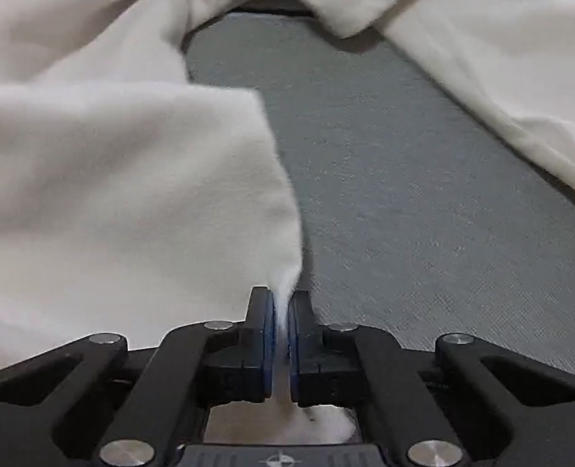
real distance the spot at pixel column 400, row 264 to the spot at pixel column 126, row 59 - 146 millimetres
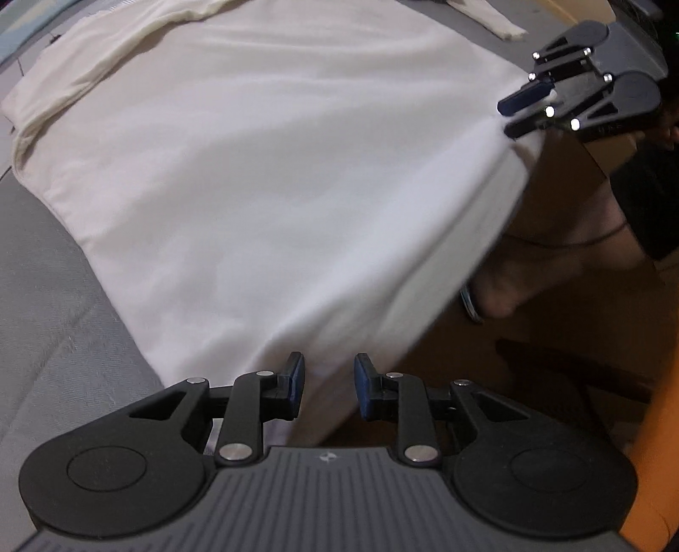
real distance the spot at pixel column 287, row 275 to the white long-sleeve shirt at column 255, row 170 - 70 millimetres
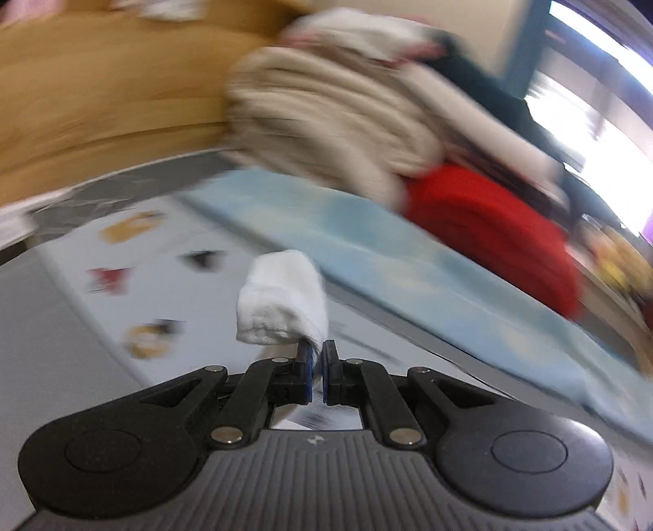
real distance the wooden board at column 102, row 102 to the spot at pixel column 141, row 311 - 517 millimetres
